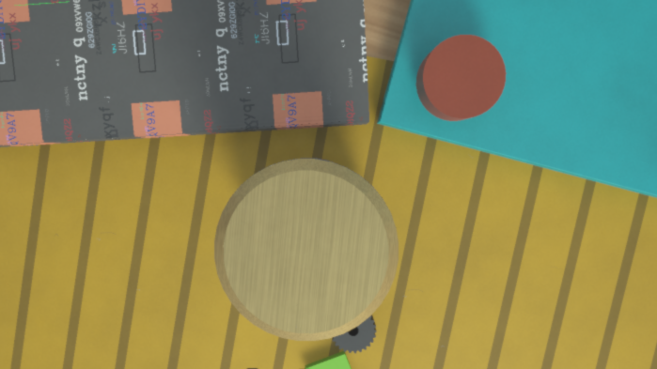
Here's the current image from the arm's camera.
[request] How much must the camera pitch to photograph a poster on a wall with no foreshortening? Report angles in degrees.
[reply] Roughly 87 deg.
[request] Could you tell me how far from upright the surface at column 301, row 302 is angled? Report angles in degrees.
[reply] Roughly 90 deg.
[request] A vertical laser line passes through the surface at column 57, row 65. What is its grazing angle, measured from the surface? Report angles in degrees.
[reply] Roughly 90 deg.
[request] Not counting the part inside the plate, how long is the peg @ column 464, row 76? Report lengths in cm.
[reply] Roughly 2.1 centimeters.
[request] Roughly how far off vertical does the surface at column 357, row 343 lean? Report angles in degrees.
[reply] Roughly 90 deg.
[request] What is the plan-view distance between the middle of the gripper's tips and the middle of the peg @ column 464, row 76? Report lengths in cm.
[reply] Roughly 12.0 centimeters.
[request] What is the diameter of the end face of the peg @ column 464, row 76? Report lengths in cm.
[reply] Roughly 4.0 centimeters.
